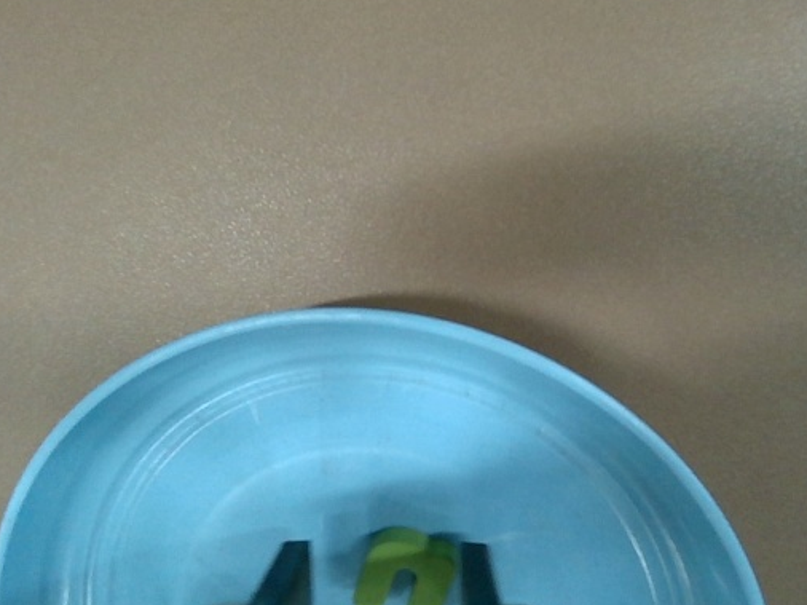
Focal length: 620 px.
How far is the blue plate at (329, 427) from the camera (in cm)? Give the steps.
Physical span ≈ 17.2 cm
Edge pixels: (3, 524), (726, 524)
Apparent span = 726 - 3 = 723 px
Distance from the camera = focal length · physical span / apparent span = 620 · 17.2 / 723 = 14.7 cm
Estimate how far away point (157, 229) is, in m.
0.163
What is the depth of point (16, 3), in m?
0.155
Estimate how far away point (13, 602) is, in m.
0.163
